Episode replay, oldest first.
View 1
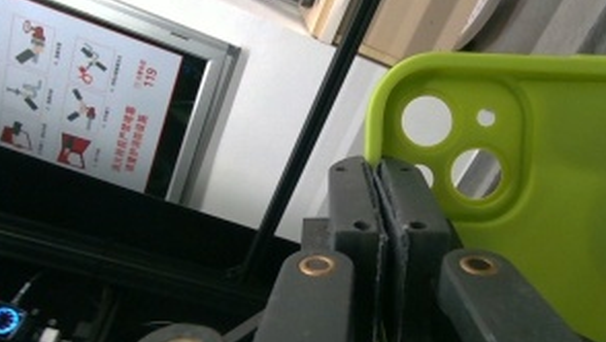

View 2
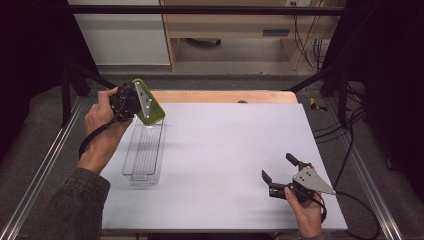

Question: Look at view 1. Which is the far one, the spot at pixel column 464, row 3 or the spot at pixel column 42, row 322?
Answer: The spot at pixel column 464, row 3.

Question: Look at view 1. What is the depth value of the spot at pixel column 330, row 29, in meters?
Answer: 1.25 meters.

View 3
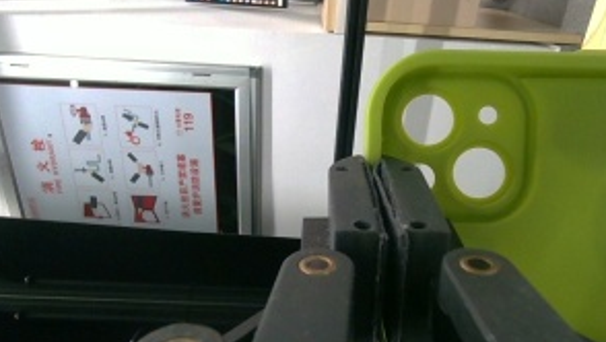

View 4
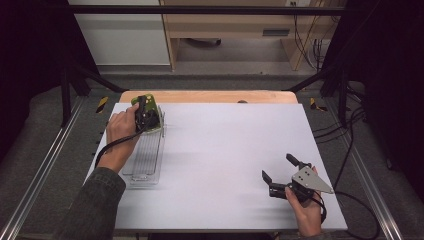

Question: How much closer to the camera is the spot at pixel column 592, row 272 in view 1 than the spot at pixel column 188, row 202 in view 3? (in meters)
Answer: 1.30 meters.

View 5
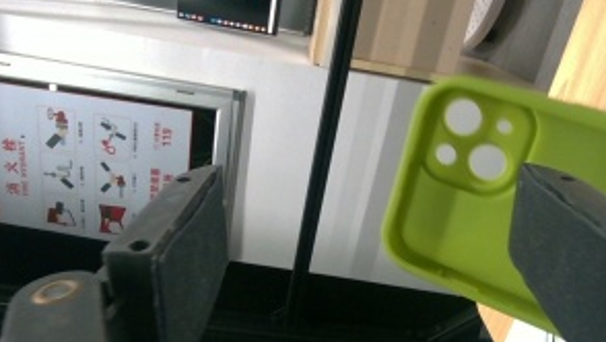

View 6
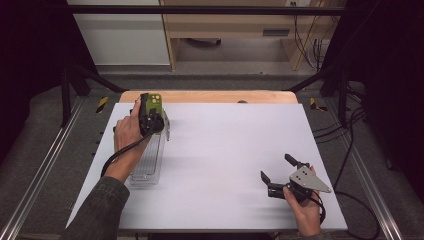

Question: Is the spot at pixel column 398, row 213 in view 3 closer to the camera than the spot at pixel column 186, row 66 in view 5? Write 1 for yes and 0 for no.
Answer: 1

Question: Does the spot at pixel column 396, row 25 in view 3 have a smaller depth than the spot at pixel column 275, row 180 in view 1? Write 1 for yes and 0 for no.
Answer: 1

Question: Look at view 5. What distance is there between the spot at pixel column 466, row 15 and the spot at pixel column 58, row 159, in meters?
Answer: 1.24 meters.

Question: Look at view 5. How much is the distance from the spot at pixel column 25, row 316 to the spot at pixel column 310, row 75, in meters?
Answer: 1.22 meters.

